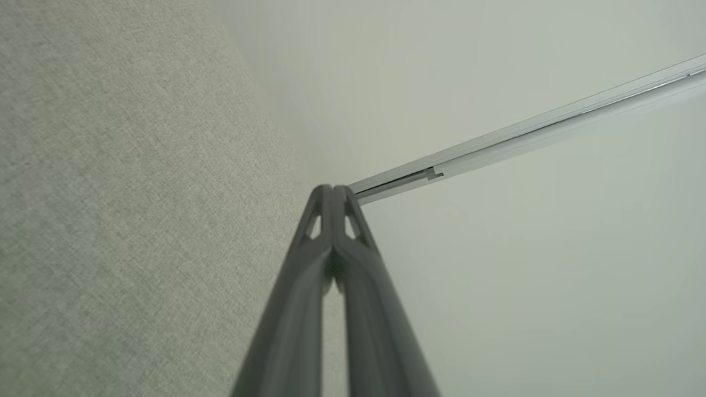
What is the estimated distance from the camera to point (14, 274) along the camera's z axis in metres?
0.12

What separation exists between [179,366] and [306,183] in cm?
24.5

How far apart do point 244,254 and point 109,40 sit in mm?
166

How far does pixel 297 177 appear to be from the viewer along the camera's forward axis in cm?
37.0

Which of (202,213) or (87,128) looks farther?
(202,213)

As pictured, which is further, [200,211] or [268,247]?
[268,247]

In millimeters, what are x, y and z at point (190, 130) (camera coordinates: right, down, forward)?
(-118, -49, 234)

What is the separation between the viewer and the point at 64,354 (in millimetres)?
130

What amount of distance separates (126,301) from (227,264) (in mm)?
71

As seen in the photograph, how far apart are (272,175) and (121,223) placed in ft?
0.53

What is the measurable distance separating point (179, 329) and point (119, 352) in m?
0.03

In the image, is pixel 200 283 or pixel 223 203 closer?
pixel 200 283

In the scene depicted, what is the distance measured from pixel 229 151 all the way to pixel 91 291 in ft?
0.48

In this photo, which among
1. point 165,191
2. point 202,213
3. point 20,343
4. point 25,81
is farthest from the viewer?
point 202,213

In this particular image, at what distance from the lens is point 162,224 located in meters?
0.19

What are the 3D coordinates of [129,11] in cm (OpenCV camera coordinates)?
(-15.9, -13.3, 21.6)

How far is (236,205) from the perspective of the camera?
0.25 m

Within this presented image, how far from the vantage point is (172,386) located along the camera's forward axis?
0.546 feet

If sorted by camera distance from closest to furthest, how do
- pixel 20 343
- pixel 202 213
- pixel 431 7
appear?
pixel 20 343, pixel 202 213, pixel 431 7

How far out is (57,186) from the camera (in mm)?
144

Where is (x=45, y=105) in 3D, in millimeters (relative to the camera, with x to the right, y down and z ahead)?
(-149, -44, 147)

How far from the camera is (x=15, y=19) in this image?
144 mm

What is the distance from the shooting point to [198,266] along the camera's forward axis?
0.20m
